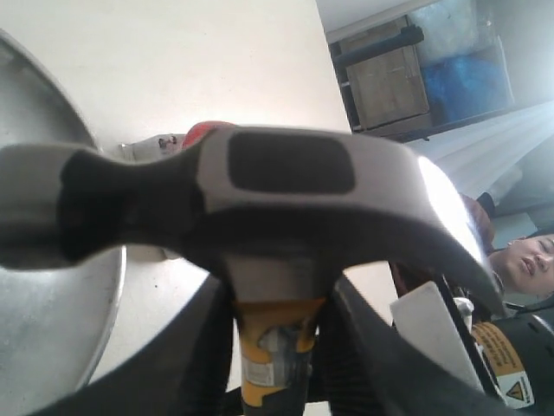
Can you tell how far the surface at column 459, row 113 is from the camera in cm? 245.8 cm
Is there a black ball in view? no
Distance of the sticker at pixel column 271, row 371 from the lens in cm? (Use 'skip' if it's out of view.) 10.7 cm
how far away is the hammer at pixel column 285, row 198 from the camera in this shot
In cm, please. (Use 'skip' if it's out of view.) 6.2 cm
